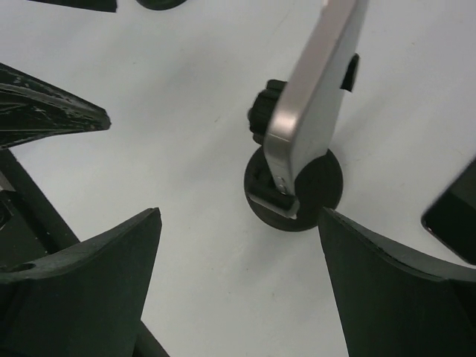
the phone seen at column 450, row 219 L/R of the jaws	right
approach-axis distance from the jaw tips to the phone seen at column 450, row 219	8 centimeters
